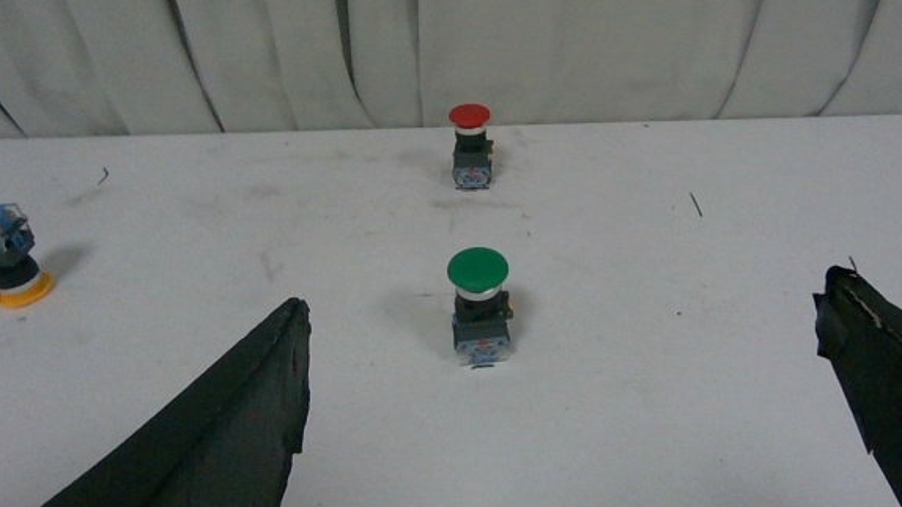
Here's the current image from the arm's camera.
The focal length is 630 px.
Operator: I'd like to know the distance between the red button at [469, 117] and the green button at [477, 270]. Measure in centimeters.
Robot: 20.5
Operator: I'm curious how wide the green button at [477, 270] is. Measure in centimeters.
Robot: 3.8
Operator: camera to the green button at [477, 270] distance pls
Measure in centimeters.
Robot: 39.4
